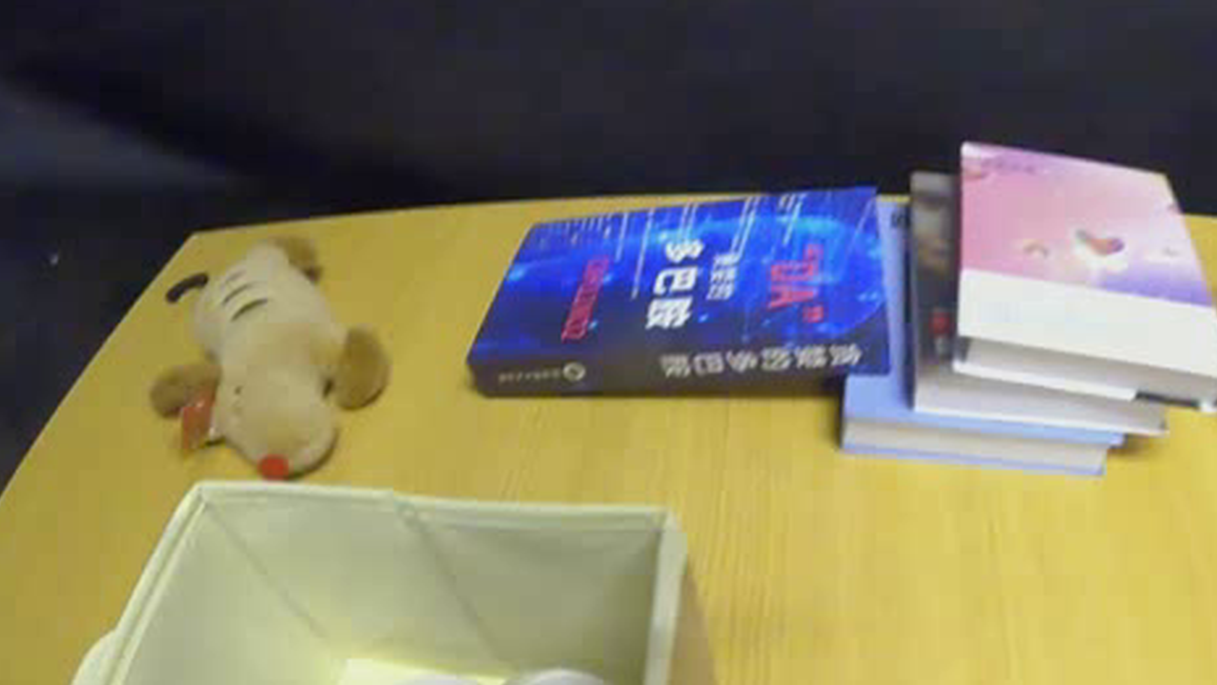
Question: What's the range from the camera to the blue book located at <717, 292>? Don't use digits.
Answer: Five hundred thirty-four millimetres

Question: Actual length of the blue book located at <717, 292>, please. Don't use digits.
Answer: Two hundred sixty-two millimetres

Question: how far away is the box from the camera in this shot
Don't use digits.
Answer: Three hundred fifty-two millimetres

